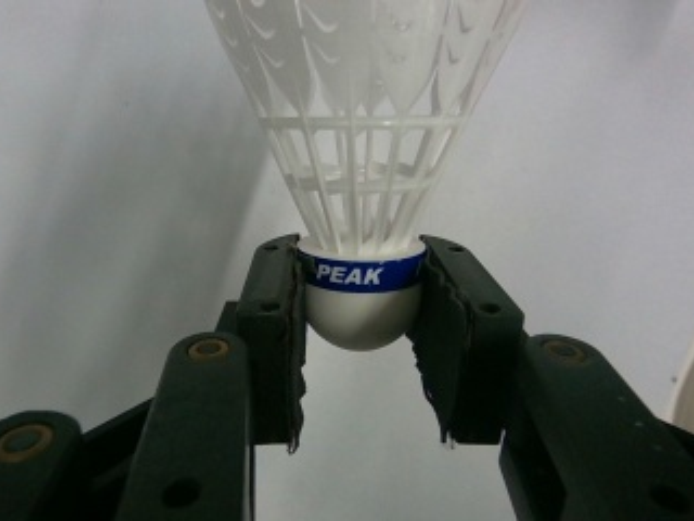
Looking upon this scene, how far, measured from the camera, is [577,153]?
21.0 centimetres

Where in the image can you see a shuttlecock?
[365,163]

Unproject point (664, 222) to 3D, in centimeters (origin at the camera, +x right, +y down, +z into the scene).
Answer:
(14.2, -1.7, 22.1)

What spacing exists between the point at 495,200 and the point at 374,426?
0.108 m

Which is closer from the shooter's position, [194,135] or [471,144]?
[194,135]

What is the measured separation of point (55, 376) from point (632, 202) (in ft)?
0.824

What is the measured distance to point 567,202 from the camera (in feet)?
0.691

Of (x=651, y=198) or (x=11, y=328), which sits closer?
(x=11, y=328)

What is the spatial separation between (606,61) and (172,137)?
18.5cm

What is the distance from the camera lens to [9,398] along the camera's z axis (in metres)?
0.168

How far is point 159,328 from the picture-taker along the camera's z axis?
0.178 metres

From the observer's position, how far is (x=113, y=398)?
17.6cm

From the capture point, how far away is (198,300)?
0.591ft

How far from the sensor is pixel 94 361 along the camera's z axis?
0.569 feet

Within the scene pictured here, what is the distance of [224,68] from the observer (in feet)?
0.577

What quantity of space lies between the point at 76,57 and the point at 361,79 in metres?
0.152

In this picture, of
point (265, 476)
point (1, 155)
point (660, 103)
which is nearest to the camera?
point (1, 155)

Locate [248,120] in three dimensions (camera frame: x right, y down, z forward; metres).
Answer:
(-0.038, -0.054, 0.179)
